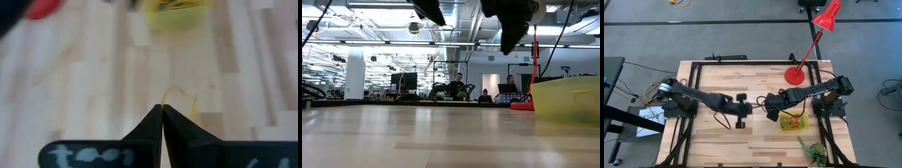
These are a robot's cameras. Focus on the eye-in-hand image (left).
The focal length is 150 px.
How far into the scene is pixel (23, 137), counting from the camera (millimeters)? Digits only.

302

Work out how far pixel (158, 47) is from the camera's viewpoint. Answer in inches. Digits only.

12.3

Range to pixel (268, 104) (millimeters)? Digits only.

259

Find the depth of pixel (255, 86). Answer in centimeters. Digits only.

26.9

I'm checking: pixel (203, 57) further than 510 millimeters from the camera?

no

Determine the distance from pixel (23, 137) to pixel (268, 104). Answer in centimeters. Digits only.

47.0

